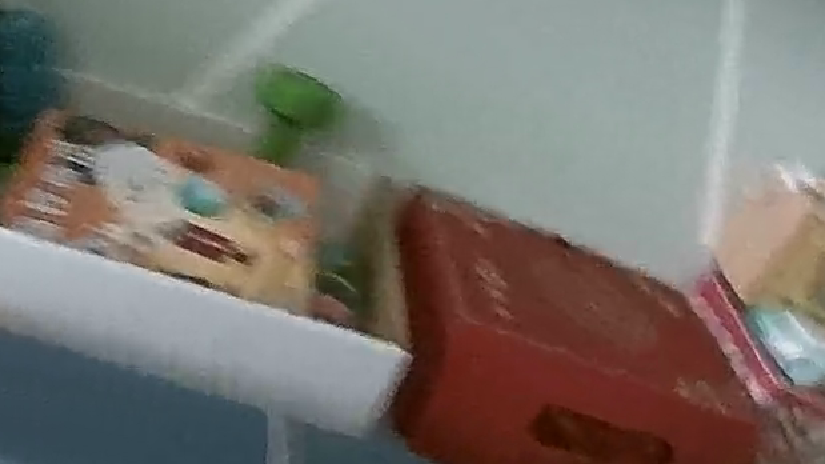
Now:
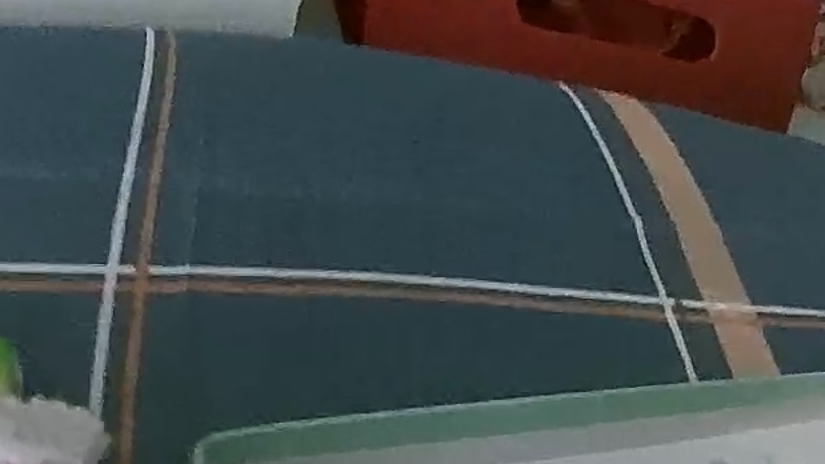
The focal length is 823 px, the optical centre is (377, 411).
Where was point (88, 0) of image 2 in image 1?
[227, 374]
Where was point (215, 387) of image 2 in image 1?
out of view
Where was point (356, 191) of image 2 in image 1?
out of view
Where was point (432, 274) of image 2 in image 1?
out of view
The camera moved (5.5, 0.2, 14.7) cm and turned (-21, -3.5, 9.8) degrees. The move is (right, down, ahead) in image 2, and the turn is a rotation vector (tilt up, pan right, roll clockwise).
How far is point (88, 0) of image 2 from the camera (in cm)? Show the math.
Same point in image 1: (227, 374)
Lens distortion: too large to triangulate
Depth: about 34.8 cm
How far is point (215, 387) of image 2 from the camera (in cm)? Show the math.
Same point in image 1: out of view, so can't triangulate
Depth: about 23.5 cm
